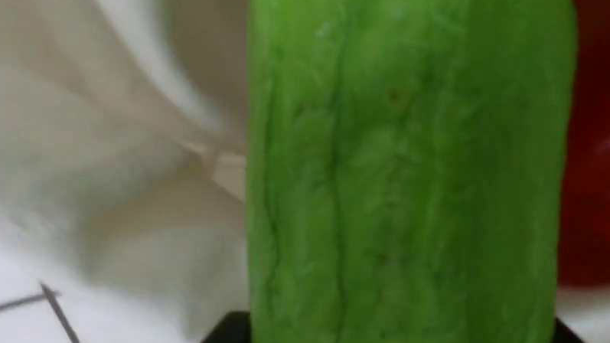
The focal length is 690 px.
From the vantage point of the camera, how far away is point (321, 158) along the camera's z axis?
0.08 meters

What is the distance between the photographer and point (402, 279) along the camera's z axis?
83 mm

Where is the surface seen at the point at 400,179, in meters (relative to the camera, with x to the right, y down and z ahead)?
(0.011, 0.001, 0.080)

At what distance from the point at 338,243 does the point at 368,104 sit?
1.7 cm

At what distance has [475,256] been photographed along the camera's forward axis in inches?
3.25

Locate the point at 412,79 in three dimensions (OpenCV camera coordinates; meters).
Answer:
(0.012, -0.010, 0.078)

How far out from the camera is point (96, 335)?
207mm

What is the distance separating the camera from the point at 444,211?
0.08 meters

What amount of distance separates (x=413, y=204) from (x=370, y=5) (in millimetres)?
23

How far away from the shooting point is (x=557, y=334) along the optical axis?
10.3 centimetres

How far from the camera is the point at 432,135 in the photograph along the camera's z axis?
79 mm

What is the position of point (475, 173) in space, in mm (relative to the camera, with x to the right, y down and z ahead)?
(20, 0, 81)

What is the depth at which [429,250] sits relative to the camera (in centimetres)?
8.2

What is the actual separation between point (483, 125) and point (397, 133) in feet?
0.03

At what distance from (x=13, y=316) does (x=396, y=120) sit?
0.538 ft

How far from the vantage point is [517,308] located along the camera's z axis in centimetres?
8.5

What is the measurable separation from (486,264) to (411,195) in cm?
1.3
